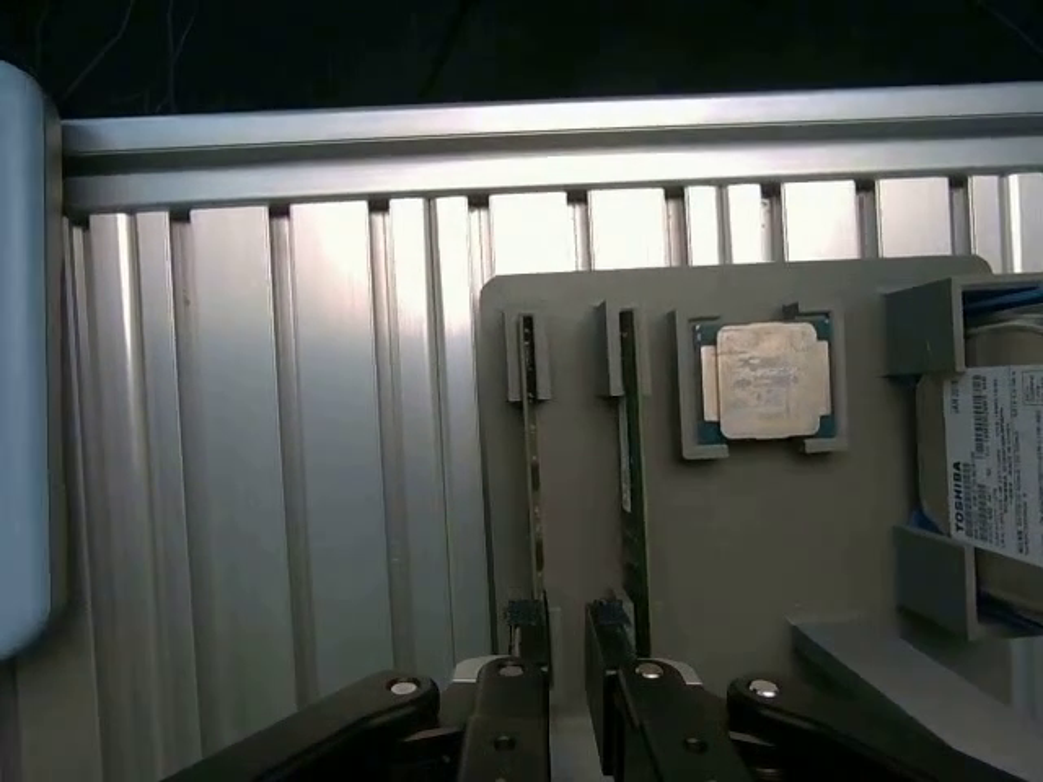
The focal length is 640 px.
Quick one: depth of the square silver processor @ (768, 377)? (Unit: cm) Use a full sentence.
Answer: The square silver processor @ (768, 377) is at a depth of 24.0 cm.
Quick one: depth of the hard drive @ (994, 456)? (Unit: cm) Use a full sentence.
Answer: The hard drive @ (994, 456) is at a depth of 20.9 cm.
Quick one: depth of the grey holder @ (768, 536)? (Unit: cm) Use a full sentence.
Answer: The grey holder @ (768, 536) is at a depth of 25.4 cm.
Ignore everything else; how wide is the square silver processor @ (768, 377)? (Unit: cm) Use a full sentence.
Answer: The estimated width of the square silver processor @ (768, 377) is 4.3 cm.
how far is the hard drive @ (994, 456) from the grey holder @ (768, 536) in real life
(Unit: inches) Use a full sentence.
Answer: The distance separating the grey holder @ (768, 536) and the hard drive @ (994, 456) is roughly 3.2 in.
